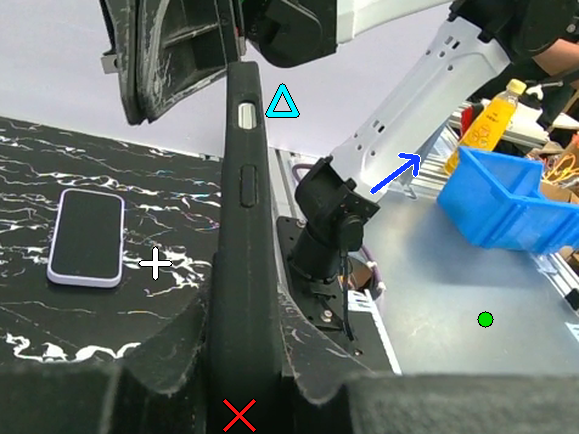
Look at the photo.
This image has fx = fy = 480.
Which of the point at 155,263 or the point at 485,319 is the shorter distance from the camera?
The point at 155,263.

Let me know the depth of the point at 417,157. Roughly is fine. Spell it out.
Ninety-one centimetres.

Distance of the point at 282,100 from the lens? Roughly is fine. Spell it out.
Eighty-three centimetres.

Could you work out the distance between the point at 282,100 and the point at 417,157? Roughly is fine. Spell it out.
Twenty-eight centimetres.

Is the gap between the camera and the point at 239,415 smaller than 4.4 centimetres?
No.

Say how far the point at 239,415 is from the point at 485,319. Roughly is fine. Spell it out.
Sixty-eight centimetres.

